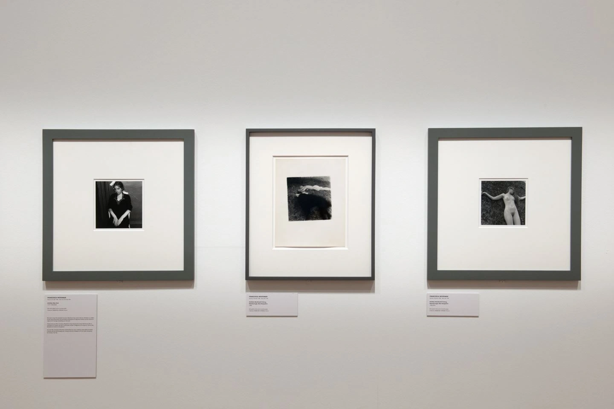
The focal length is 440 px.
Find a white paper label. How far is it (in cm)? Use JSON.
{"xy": [70, 335], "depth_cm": 127.4}
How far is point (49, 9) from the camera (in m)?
1.27
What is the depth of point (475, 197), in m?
1.26
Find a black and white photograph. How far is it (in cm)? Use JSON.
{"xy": [119, 204], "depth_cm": 126.1}
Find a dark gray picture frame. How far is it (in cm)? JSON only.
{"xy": [505, 134], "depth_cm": 125.2}
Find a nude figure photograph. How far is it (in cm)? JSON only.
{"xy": [503, 202], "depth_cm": 125.6}
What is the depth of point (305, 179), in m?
1.26
